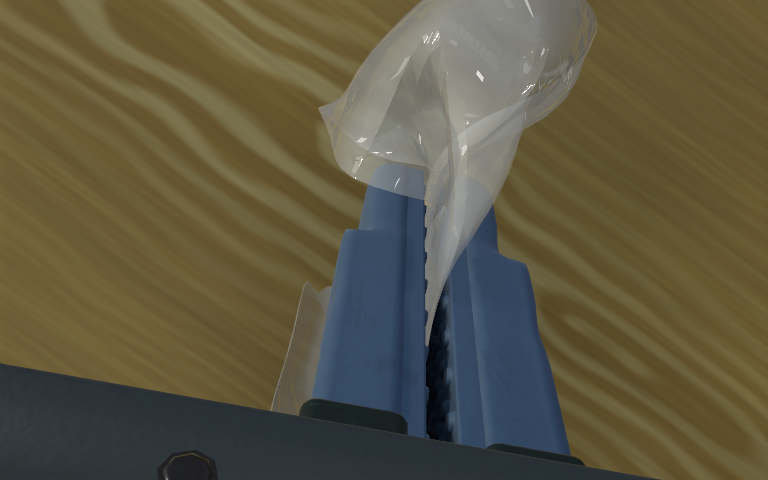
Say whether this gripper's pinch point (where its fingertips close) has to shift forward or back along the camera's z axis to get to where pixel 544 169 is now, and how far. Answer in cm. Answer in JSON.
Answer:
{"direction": "forward", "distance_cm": 8.1}

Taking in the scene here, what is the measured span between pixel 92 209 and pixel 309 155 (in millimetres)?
71

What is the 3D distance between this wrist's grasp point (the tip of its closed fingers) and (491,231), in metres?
0.025

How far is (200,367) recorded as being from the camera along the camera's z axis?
22.9 cm

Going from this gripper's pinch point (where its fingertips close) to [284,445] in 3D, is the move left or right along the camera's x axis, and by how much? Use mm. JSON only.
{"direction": "left", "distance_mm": 17}

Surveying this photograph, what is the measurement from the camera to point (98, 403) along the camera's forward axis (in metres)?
0.062

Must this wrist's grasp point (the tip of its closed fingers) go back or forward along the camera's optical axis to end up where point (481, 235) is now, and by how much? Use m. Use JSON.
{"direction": "back", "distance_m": 0.025}

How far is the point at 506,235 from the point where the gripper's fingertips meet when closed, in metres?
0.086

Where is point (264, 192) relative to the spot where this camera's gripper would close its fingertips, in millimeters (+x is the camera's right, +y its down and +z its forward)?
(-47, -9, 76)

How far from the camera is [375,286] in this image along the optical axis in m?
0.107

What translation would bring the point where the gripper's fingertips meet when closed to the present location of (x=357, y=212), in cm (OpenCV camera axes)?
(-1.7, -0.3, 7.8)

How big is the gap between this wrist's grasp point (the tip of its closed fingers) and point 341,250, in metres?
0.042

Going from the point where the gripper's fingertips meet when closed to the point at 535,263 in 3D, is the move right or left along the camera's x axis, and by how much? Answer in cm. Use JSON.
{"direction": "right", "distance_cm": 4.1}

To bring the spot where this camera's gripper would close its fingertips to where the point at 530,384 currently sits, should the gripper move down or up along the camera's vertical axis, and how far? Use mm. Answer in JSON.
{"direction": "down", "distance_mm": 25}

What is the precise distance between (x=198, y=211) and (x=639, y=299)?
147mm

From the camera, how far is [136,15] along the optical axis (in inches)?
8.87

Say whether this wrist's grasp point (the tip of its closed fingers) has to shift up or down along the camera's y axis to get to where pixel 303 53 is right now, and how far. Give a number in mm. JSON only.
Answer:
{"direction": "up", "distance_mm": 54}

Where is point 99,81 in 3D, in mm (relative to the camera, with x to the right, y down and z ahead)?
(-90, -50, 225)

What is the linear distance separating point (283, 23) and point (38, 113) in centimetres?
8.2

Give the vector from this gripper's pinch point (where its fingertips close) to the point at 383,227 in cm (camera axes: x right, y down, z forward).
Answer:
(-0.8, 0.4, -3.0)
